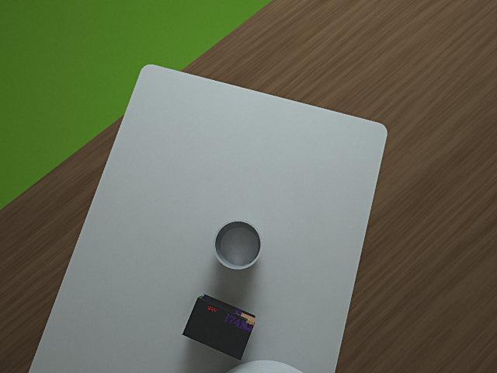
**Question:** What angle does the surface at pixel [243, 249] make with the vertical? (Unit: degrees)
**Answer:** 90°

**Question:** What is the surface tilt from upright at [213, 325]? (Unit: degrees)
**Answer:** 90°

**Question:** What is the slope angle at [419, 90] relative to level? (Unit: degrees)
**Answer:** 0°

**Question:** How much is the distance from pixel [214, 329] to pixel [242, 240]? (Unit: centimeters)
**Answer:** 11.6 cm

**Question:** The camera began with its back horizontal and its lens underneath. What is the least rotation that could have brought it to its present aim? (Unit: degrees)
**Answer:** 12°

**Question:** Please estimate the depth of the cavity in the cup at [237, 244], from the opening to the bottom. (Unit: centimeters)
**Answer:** 4.6 cm

